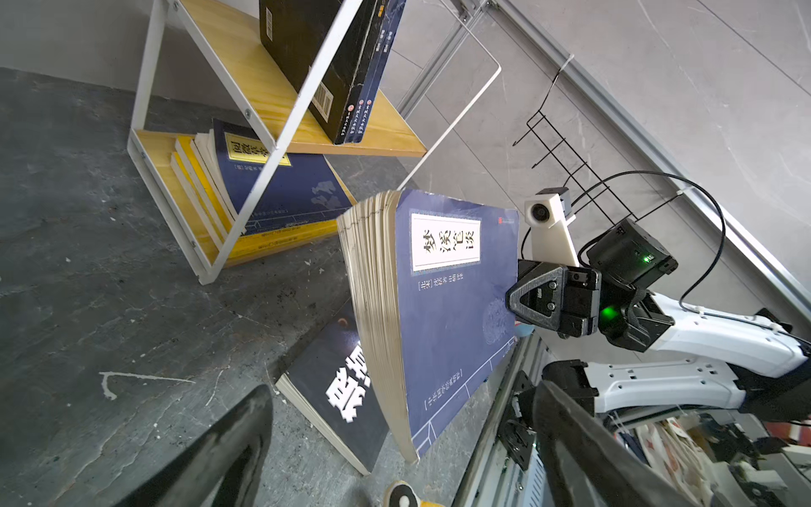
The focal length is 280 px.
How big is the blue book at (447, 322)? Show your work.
Real size: about 15.6 cm
Endpoints: (422, 191), (464, 404)
Apparent size = sqrt((464 - 422)^2 + (404 - 191)^2) = 217 px
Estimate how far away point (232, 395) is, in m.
0.291
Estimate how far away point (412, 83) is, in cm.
87.2
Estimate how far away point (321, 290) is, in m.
0.436
